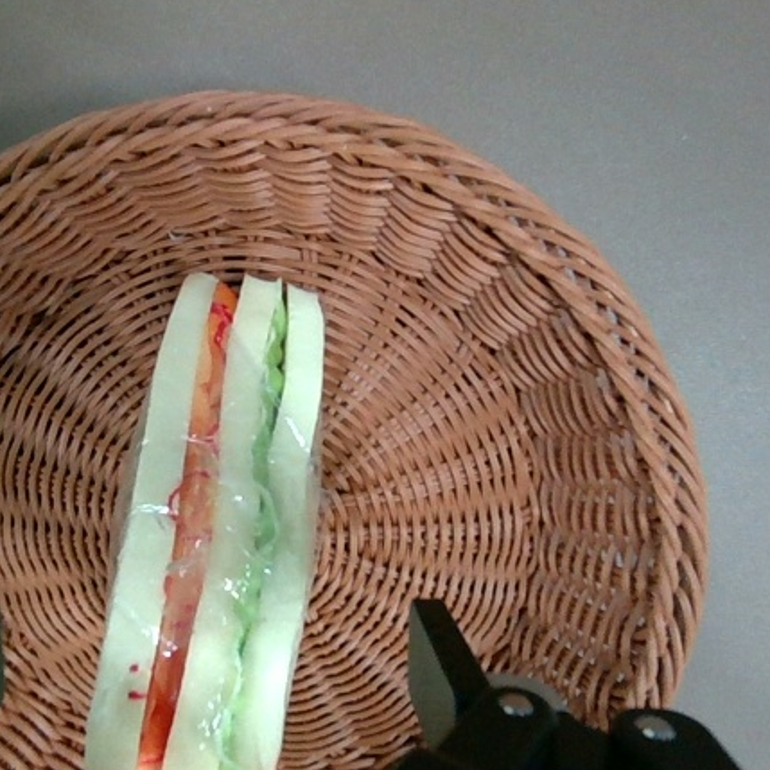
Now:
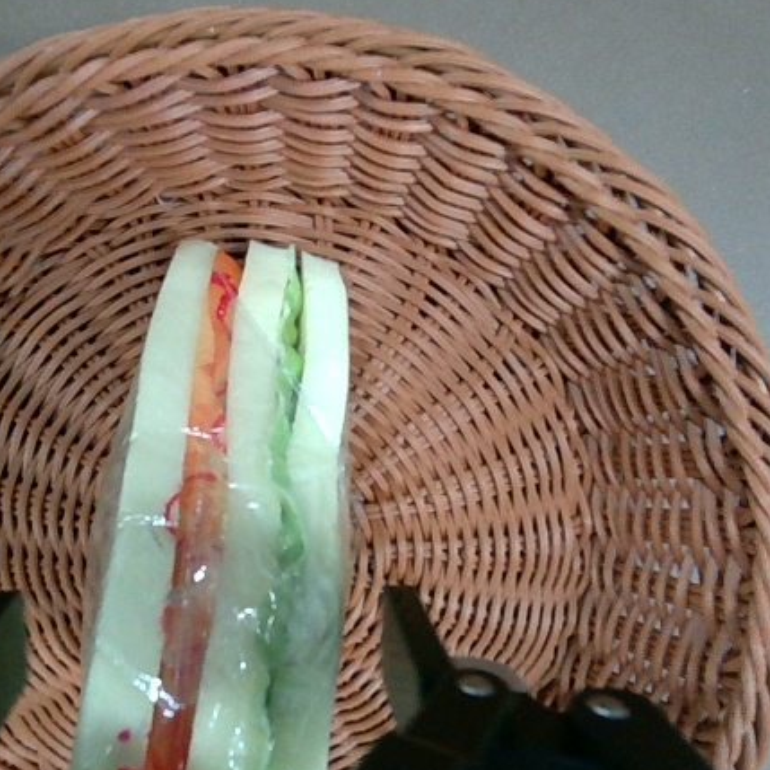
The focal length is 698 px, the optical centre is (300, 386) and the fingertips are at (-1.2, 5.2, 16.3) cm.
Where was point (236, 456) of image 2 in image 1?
[225, 458]
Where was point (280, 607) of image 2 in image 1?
[253, 578]
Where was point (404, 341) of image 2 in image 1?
[377, 357]
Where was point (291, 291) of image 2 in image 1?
[277, 319]
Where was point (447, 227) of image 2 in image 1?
[414, 261]
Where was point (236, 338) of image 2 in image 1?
[229, 360]
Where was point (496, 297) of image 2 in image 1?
[457, 318]
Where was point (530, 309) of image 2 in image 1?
[485, 331]
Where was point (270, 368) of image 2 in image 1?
[256, 386]
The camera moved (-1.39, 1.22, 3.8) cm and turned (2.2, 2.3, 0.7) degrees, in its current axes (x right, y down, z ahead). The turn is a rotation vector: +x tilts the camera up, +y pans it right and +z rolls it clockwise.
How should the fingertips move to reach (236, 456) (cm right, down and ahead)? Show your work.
Match in image 1: (225, 458)
Lens distortion: small
Without the rotation = (225, 458) rotated by (-2.2, -2.3, -0.7) degrees = (197, 487)
Disparity in x = 197 - 236 = -39 px
Pixels from centre = 197 - 300 = -103 px
Depth = (focal length * move right - pixels from centre * move ahead) / disparity = (698 * (-1.39) - (-103) * 3.8) / (-39) = (-970.22 - (-391.4)) / (-39) = -578.82 / (-39) = 14.8 cm
Right of the camera = (x - centre x) * depth / focal length = (236 - 300) * 14.8 / 698 = -1.4 cm
Down from the camera = (y - centre y) * depth / focal length = (456 - 386) * 14.8 / 698 = 1.5 cm
From the fingertips = (right, down, depth) - fingertips = (-1.4, 1.5, 14.8) - (-1.2, 5.2, 16.3) = (-0.2, -3.7, -1.5) cm
Between the fingers? no
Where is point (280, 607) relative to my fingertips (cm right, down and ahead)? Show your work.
Match in image 1: (253, 578)
Lens distortion: small
Without the rotation = (253, 578) rotated by (-2.2, -2.3, -0.7) degrees = (227, 609)
Disparity in x = 227 - 280 = -53 px
Pixels from centre = 227 - 300 = -73 px
Depth = (focal length * move right - pixels from centre * move ahead) / disparity = (698 * (-1.39) - (-73) * 3.8) / (-53) = (-970.22 - (-277.4)) / (-53) = -692.82 / (-53) = 13.1 cm
Right of the camera = (x - centre x) * depth / focal length = (280 - 300) * 13.1 / 698 = -0.4 cm
Down from the camera = (y - centre y) * depth / focal length = (607 - 386) * 13.1 / 698 = 4.1 cm
From the fingertips = (right, down, depth) - fingertips = (-0.4, 4.1, 13.1) - (-1.2, 5.2, 16.3) = (0.8, -1.1, -3.2) cm
Between the fingers? maybe
